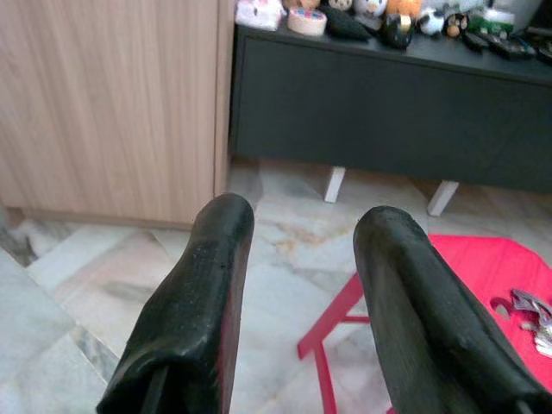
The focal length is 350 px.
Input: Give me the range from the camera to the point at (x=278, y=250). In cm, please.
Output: 108.2
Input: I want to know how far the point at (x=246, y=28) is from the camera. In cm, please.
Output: 79.6
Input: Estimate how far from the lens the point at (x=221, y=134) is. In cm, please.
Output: 78.8
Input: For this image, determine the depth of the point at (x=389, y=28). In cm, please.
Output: 87.3
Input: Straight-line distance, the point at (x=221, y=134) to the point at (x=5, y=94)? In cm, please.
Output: 44.2
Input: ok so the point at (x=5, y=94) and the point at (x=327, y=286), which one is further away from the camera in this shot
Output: point at (x=327, y=286)
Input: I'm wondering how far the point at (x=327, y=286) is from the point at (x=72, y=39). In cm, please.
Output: 83.2
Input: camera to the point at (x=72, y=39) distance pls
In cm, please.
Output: 64.4
